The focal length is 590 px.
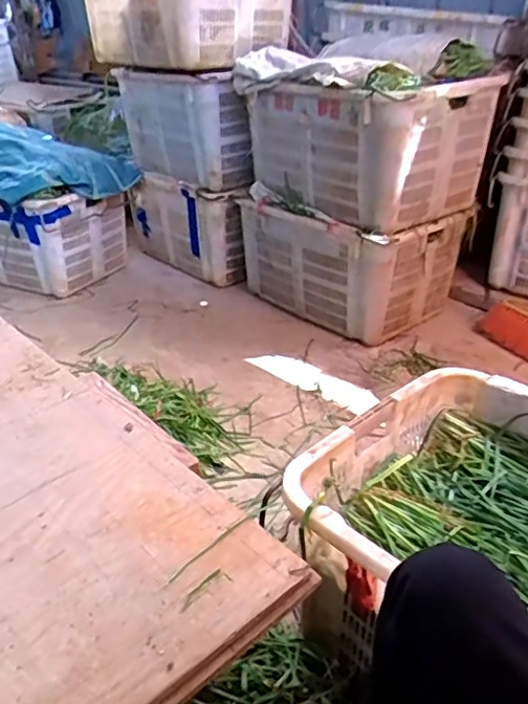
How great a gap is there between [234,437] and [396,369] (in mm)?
516

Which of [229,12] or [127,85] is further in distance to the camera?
[127,85]

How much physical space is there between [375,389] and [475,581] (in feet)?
3.436

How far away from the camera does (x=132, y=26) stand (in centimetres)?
174.0

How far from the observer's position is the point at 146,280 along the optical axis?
2142 millimetres

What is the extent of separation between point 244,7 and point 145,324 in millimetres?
918

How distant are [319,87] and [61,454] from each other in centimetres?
111.2

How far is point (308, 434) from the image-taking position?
1422 millimetres

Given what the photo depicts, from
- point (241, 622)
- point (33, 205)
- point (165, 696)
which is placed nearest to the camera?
point (165, 696)

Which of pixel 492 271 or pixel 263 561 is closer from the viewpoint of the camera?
pixel 263 561

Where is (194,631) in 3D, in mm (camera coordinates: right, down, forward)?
(-66, 266, 546)

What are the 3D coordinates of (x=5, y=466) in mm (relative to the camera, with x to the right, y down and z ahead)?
(-332, 148, 741)

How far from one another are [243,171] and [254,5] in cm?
43.3

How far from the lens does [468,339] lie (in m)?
1.799

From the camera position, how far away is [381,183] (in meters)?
1.503

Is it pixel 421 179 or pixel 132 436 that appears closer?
pixel 132 436

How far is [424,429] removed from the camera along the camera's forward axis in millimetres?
1031

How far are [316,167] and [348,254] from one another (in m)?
0.246

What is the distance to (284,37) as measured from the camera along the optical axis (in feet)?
5.710

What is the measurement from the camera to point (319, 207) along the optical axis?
1693 millimetres

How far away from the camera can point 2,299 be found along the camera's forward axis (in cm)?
206.1

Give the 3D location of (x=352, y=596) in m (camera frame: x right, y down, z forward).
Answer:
(0.114, 0.316, 0.749)

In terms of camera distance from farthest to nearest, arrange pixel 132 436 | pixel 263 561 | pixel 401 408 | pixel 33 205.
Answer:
pixel 33 205 → pixel 401 408 → pixel 132 436 → pixel 263 561
